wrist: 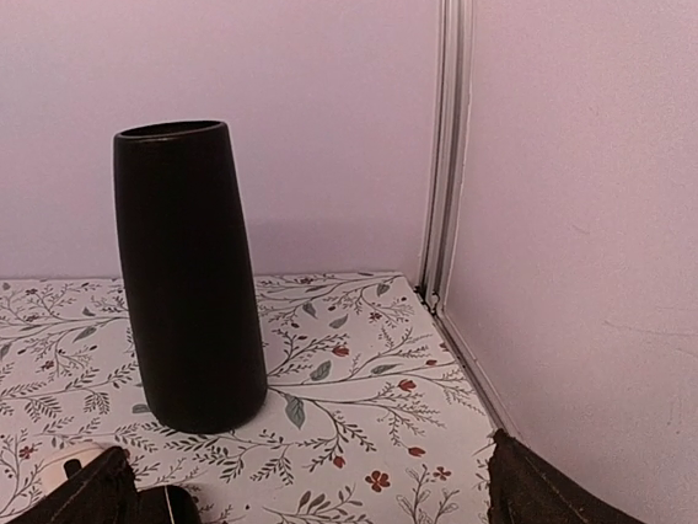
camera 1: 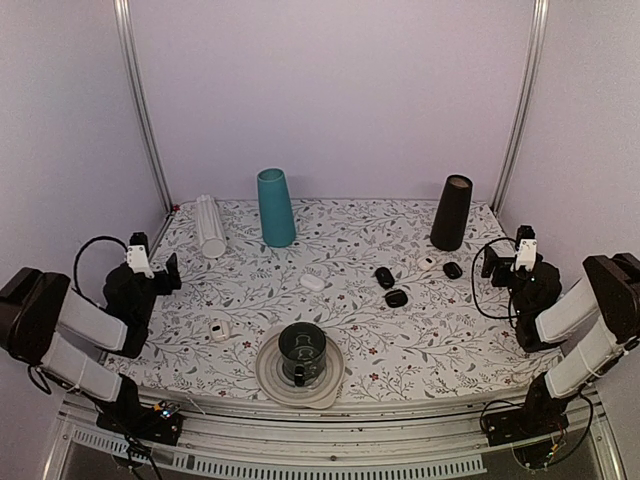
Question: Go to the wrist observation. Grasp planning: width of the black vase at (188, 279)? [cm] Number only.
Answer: 8.5

